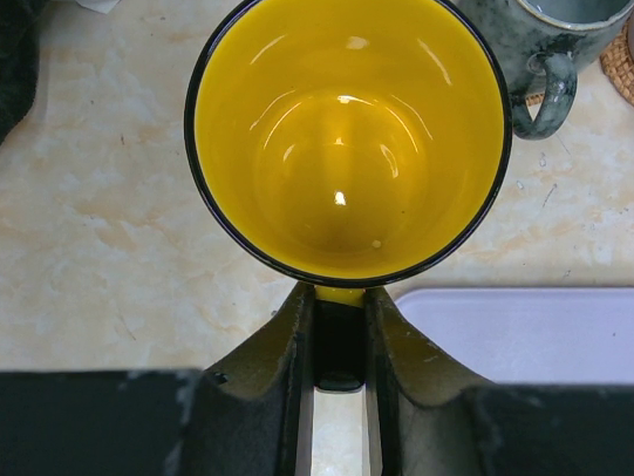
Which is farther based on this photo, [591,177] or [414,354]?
[591,177]

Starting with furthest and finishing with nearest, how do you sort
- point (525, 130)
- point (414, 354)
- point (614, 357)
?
point (614, 357) > point (525, 130) > point (414, 354)

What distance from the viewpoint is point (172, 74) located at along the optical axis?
0.319 metres

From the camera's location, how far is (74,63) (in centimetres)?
32.0

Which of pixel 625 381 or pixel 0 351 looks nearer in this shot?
pixel 625 381

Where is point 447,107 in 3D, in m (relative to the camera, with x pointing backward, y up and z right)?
(-0.146, 0.042, 0.042)

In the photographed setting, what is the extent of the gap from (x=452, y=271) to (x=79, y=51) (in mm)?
298

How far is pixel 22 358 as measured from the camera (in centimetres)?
29.7

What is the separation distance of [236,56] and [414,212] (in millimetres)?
81

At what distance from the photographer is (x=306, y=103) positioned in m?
0.168

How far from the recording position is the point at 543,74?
9.96 inches

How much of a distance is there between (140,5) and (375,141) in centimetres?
24.8

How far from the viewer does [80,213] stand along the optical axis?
308mm

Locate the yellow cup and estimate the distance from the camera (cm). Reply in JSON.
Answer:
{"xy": [346, 128], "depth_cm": 17.2}

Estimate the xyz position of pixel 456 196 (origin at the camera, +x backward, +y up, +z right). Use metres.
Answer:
(-0.141, 0.013, 0.044)

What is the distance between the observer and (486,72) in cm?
12.4

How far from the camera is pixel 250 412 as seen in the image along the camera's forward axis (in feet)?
0.150

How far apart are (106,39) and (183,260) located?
16.5 cm
